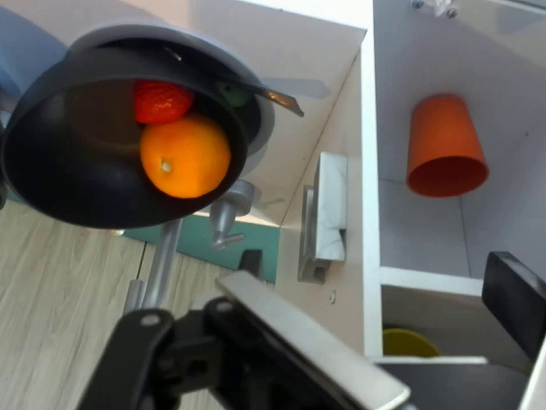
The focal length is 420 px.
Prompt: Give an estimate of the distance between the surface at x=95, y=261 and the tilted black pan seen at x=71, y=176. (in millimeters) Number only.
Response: 1285

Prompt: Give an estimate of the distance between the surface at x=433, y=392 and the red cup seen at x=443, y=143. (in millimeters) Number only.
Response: 344

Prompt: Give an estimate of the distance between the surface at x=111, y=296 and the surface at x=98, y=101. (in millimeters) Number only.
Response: 1320

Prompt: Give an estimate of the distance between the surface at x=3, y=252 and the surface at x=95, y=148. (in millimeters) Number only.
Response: 1280

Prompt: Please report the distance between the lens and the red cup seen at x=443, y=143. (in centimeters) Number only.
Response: 38.1

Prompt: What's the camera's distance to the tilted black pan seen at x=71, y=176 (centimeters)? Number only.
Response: 35.4

